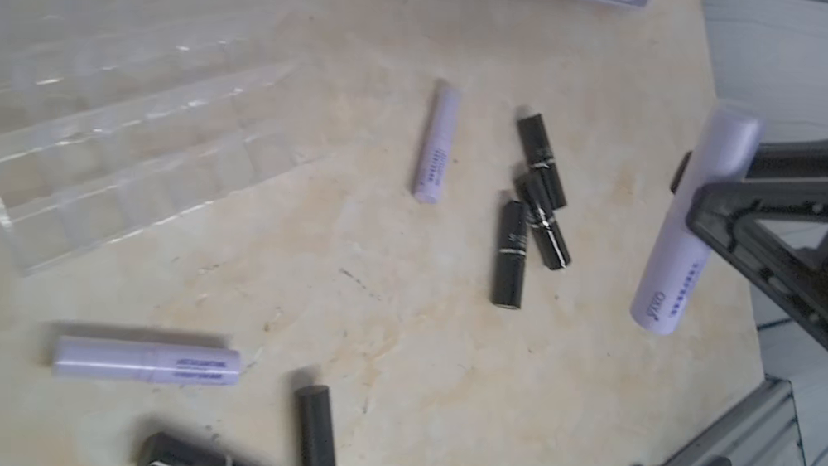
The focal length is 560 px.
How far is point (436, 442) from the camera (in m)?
0.363
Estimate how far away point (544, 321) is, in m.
0.444
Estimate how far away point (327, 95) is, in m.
0.345
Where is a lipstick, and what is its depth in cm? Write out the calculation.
Location: (544, 226)
Endpoints: (525, 174), (560, 268)
Size in pixels = sqrt((560 - 525)^2 + (268 - 174)^2) = 100 px
Actual size ≈ 7.7 cm
Distance from the camera = focal length * actual size / size in pixels = 560 * 7.7 / 100 = 43.1 cm
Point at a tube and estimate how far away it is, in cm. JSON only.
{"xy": [732, 133], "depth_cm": 16.2}
